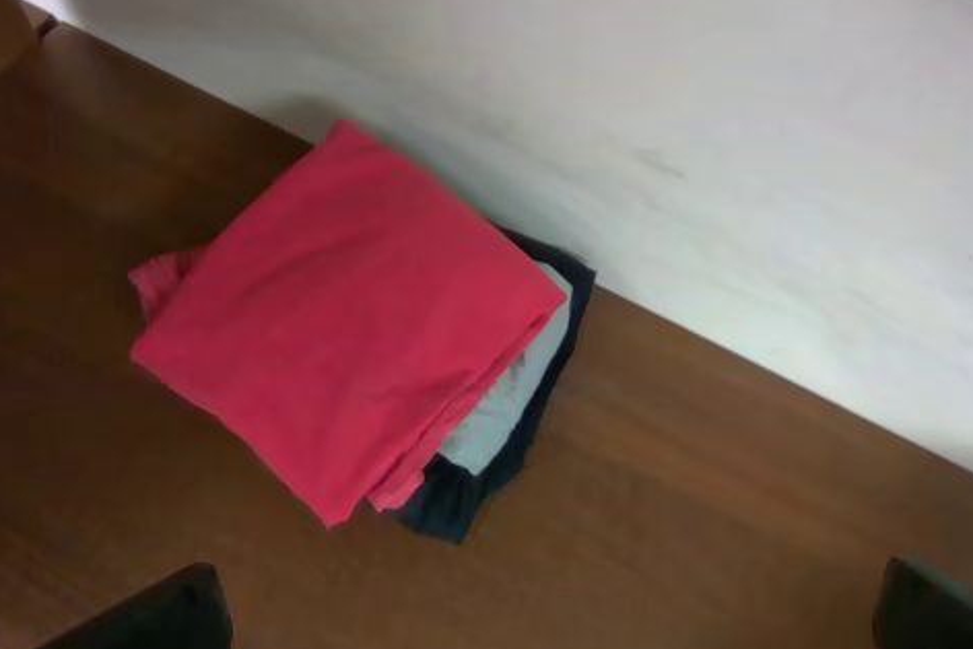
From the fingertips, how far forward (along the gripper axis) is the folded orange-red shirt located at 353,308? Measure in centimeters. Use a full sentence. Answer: In the pointing direction, the distance still to close between the jaws and the folded orange-red shirt located at 353,308 is 35 centimeters.
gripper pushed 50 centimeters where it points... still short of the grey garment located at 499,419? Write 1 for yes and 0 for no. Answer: 0
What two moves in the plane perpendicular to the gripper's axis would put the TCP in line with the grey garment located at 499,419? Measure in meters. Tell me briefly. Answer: Move the gripper 0.04 meters left and 0.18 meters down.
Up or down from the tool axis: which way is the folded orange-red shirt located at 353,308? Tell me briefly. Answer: You'd move down.
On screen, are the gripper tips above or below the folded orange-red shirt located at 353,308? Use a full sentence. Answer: In the camera image, the gripper tips are below the folded orange-red shirt located at 353,308.
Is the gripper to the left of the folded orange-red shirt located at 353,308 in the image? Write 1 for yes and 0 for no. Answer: 0
